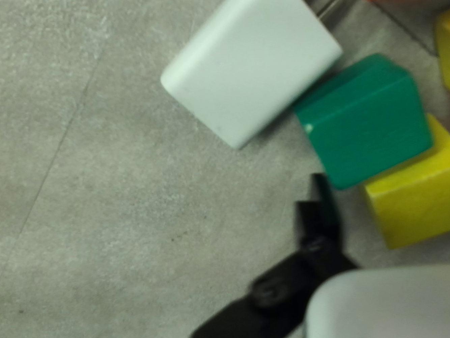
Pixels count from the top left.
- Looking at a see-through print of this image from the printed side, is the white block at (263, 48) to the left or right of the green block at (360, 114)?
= left
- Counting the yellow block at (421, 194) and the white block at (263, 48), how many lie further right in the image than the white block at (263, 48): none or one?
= one
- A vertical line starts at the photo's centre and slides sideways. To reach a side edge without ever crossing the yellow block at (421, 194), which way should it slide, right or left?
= left
